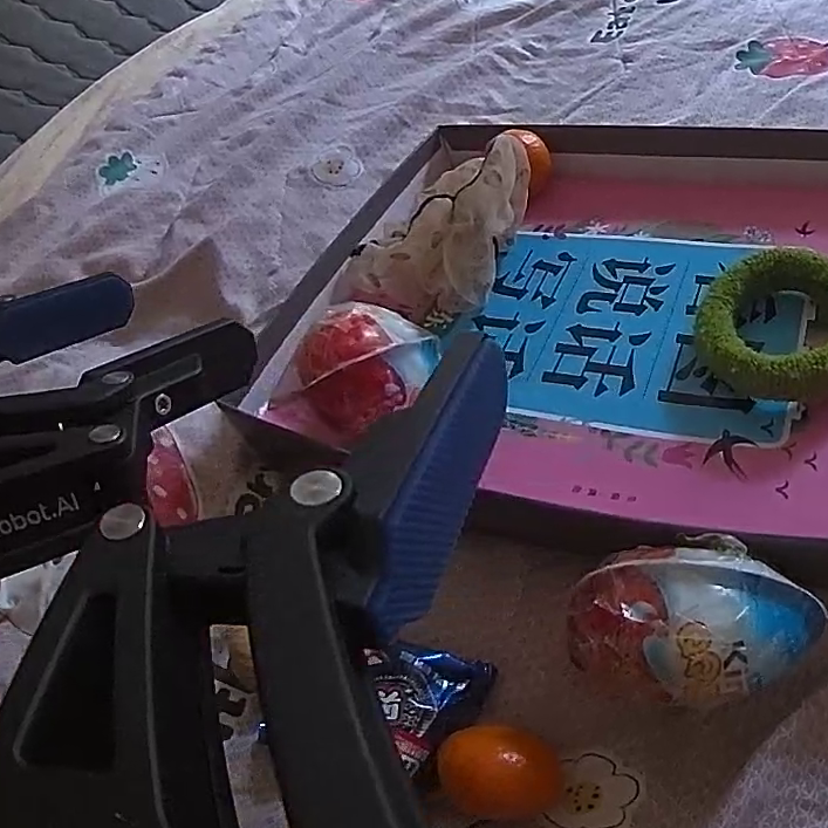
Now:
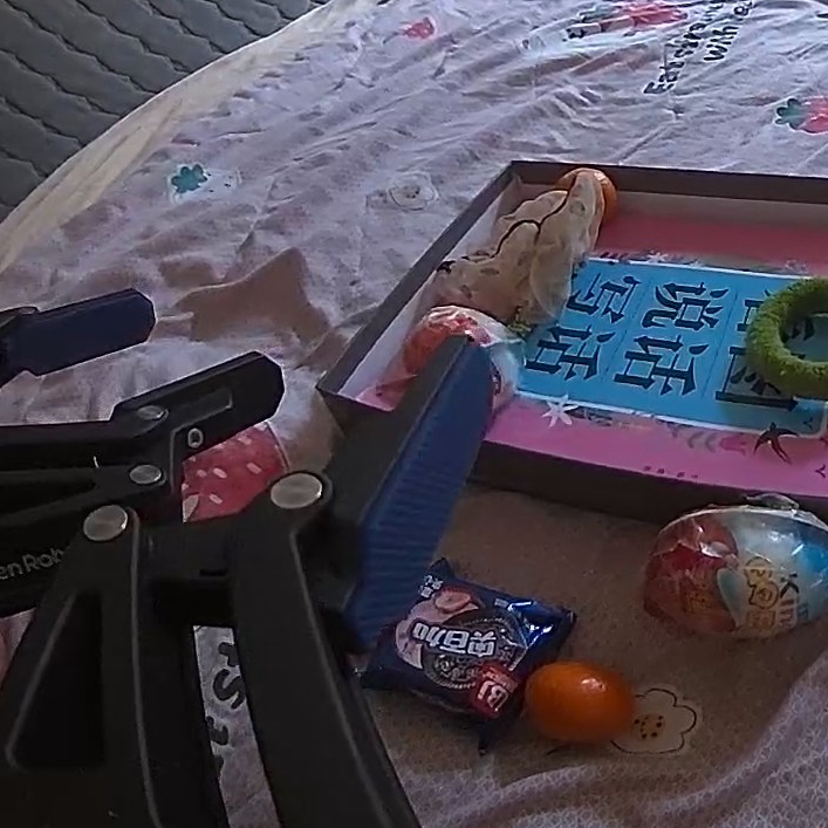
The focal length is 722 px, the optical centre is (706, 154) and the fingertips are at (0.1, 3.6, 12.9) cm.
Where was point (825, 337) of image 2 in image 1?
[788, 320]
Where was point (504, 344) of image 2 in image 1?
[409, 345]
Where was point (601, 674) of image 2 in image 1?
[523, 741]
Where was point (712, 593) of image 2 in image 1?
[638, 664]
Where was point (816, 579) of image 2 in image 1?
[769, 644]
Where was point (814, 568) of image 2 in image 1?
[766, 632]
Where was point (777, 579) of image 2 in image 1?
[718, 648]
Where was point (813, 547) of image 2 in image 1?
[765, 605]
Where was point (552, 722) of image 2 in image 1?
[467, 798]
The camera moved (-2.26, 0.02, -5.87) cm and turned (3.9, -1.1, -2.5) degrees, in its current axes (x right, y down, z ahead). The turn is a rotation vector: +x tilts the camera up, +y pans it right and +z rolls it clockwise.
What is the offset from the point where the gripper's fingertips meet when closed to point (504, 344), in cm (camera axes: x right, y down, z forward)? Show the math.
Same point in image 1: (409, 345)
Lens distortion: too large to triangulate
Depth by eye ≈ 31.1 cm
Right of the camera ≈ -9.2 cm
Down from the camera ≈ 8.6 cm
Offset = (right, down, depth) - fingertips = (-9.2, 8.6, 31.1) - (0.1, 3.6, 12.9) = (-9.3, 5.0, 18.2) cm
Would closing now pinch that exact spot? no
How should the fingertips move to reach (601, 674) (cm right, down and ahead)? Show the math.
Same point in image 1: (523, 741)
Lens distortion: too large to triangulate
Depth by eye ≈ 19.9 cm
Right of the camera ≈ -3.6 cm
Down from the camera ≈ 17.9 cm
Offset = (right, down, depth) - fingertips = (-3.6, 17.9, 19.9) - (0.1, 3.6, 12.9) = (-3.7, 14.3, 7.0) cm
Would closing now pinch that exact spot? no
